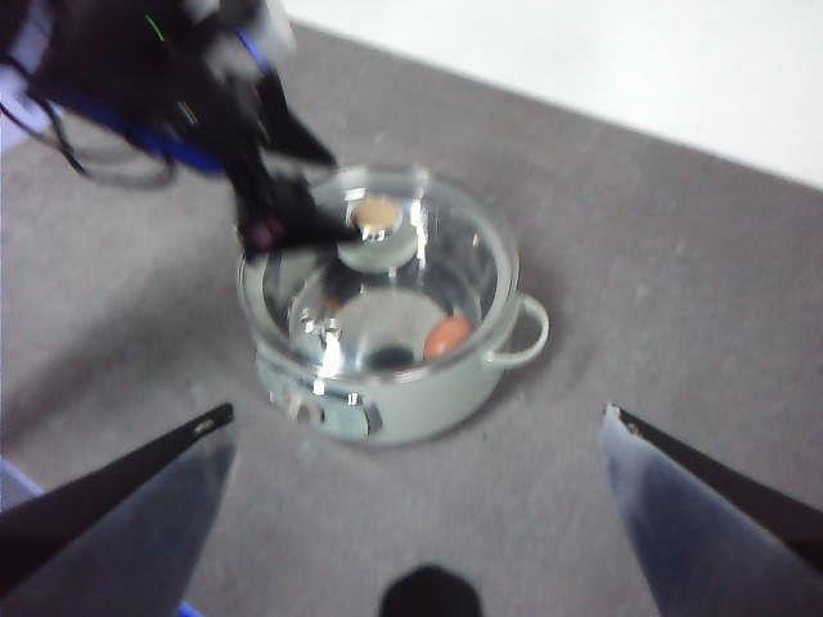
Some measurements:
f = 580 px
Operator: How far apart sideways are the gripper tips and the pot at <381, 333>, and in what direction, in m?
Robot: left: 0.039 metres
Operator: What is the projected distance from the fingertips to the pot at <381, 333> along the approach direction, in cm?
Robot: 41.4 centimetres
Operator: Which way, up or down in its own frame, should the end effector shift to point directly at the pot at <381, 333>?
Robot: down
